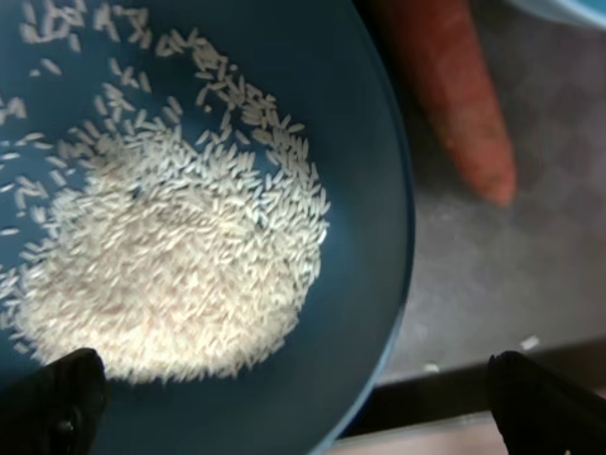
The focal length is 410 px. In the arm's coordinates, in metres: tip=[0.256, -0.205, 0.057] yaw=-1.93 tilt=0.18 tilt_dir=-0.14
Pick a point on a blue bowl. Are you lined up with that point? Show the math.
Blue bowl: pixel (277, 411)
Going straight down, the gripper lands at: (300, 277)
Gap right in the picture ~ -0.007 m
Gap up in the picture ~ -0.044 m
Picture right, in the arm's axes = (cos(yaw), sin(yaw)) = (cos(-1.93), sin(-1.93)) = (-0.352, -0.936)
Picture up, in the arm's axes = (-sin(yaw), cos(yaw)) = (0.936, -0.352)
Move = gap right * picture right + gap up * picture up = -0.007 * (-0.352, -0.936) + (-0.044) * (0.936, -0.352) = (-0.039, 0.022) m
New position = tip + move = (0.256, -0.205) + (-0.039, 0.022) = (0.217, -0.183) m
Distance to move = sqrt((-0.039)**2 + 0.022**2) = 0.045 m
Lined up (within 0.02 m)? 0.045 >= 0.02, so no
